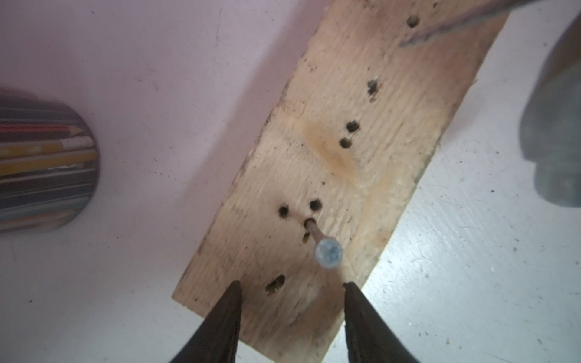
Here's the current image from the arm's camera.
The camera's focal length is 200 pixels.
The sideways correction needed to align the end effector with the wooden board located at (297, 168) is 0.003 meters to the right.
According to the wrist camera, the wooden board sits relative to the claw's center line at 0.048 meters up.
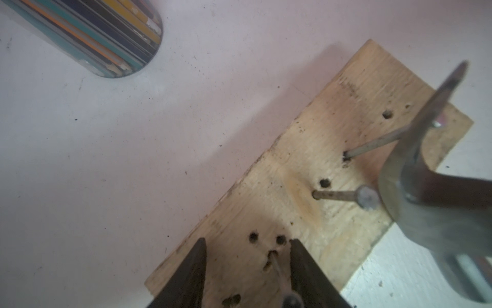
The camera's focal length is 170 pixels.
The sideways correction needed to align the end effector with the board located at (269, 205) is 0.014 meters to the right.
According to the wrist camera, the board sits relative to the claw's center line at 0.012 meters up.
